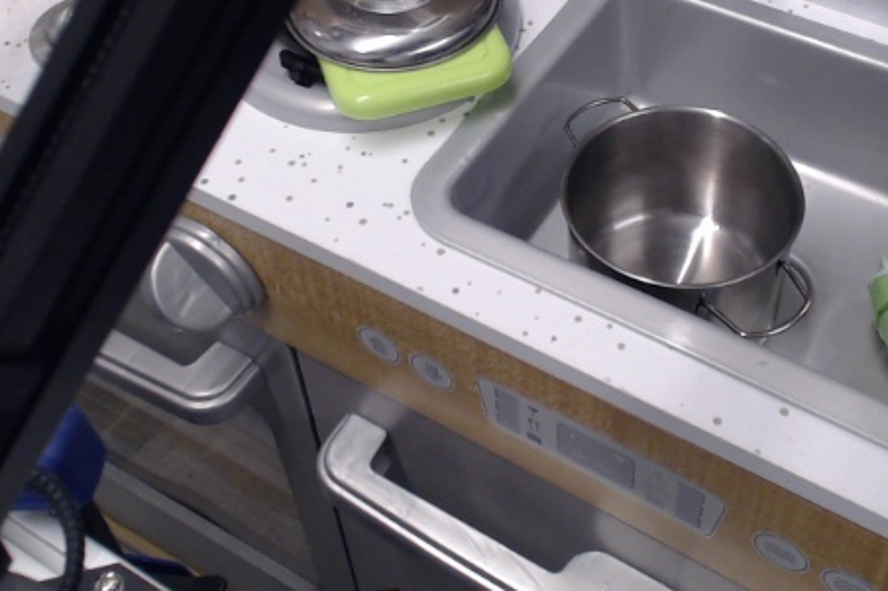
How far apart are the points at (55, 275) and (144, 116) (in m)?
0.028
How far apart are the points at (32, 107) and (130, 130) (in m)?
0.020
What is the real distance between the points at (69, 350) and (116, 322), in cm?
0.8
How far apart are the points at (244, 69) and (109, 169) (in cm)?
2.4
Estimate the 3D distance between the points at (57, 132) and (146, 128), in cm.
1.4
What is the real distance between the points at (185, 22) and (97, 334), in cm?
5.6
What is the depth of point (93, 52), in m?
0.171
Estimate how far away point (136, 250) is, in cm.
18.3
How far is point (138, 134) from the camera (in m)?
0.171
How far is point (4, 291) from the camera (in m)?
0.174
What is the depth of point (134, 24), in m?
0.167
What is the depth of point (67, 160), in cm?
17.1
